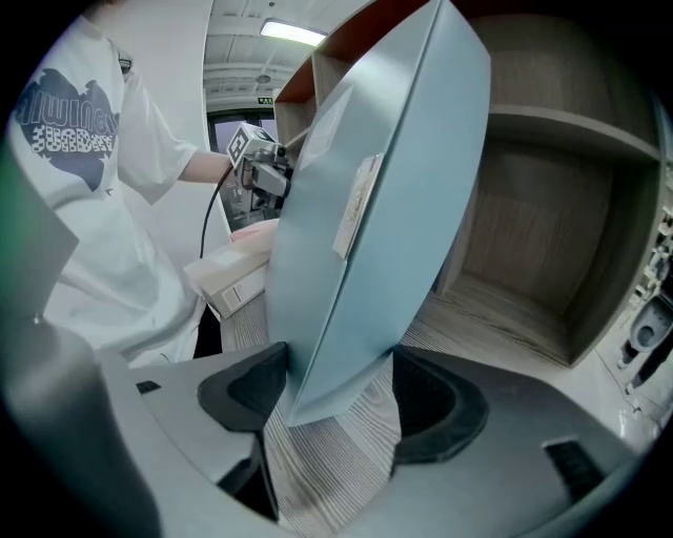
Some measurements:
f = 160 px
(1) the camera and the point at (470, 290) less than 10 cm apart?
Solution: Nope
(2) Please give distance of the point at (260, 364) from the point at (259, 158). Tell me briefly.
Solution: About 29.3 cm, straight-line.
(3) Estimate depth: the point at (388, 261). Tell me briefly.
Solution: Somewhere near 6.1 cm.
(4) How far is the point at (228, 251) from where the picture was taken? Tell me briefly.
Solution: The camera is 37.5 cm from the point at (228, 251).
